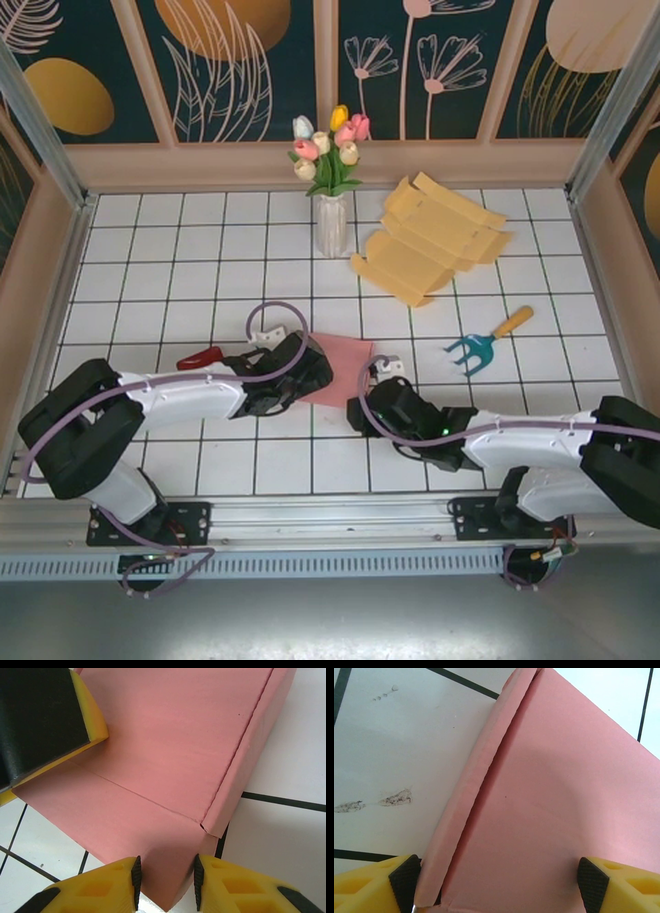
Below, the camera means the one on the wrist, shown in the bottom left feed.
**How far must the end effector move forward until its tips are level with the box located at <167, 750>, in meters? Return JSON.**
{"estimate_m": 0.038}

